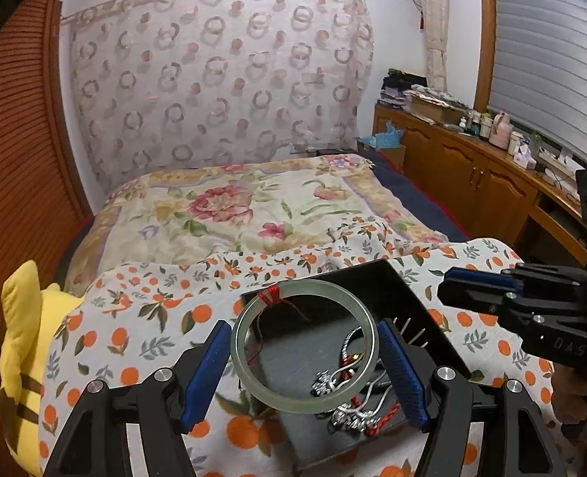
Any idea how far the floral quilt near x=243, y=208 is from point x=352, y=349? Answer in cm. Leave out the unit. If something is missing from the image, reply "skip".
80.4

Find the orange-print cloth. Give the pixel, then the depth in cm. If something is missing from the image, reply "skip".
x=140, y=328, 21.5 centimeters

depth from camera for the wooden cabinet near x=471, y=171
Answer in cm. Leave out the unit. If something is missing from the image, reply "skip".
119.2

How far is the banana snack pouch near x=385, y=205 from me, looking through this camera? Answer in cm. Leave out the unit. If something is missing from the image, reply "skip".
skip

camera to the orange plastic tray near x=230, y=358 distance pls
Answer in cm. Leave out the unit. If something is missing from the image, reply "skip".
skip

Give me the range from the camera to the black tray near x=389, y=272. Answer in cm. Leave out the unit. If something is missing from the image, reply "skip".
20.8

